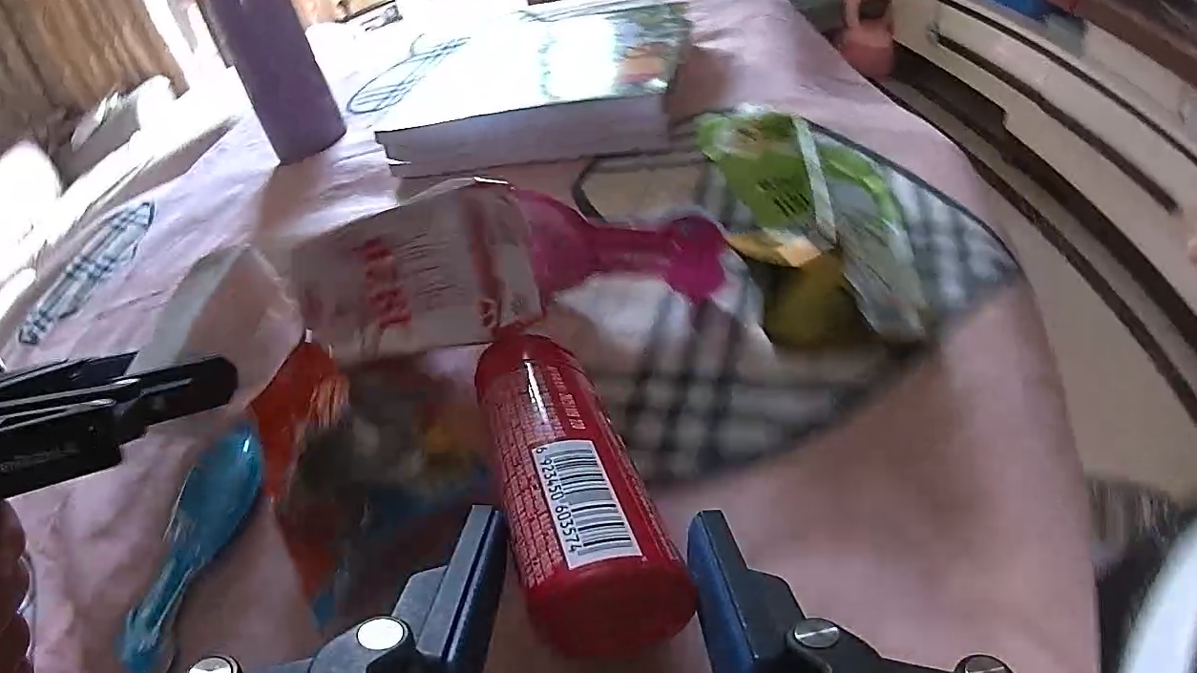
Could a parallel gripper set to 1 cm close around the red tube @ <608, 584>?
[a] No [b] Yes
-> [a]
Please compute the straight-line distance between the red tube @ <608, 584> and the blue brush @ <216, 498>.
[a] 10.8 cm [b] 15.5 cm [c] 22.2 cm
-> [b]
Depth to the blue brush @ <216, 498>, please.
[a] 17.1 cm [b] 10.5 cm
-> [a]
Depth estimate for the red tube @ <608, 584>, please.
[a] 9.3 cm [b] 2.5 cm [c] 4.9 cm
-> [a]
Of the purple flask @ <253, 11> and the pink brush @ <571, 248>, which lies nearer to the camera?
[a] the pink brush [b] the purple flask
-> [a]
